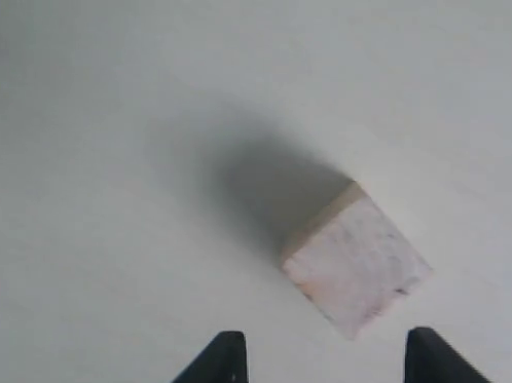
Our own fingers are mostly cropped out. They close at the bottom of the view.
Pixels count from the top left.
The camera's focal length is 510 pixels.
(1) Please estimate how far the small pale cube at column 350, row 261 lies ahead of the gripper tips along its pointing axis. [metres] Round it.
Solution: 0.06m
